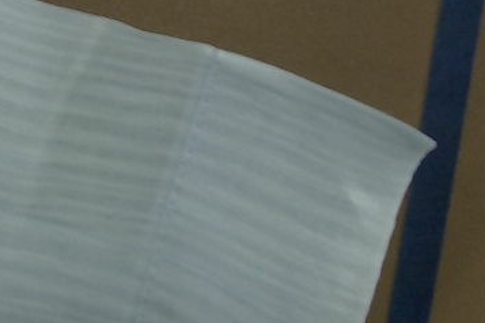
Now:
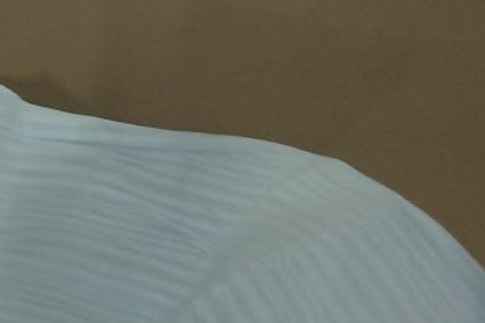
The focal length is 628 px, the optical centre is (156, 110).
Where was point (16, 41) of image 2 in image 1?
out of view
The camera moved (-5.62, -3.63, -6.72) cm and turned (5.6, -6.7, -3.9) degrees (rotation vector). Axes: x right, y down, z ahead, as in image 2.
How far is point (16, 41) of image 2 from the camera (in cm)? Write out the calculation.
Match in image 1: out of view, so can't triangulate
Estimated depth ≈ 22.9 cm
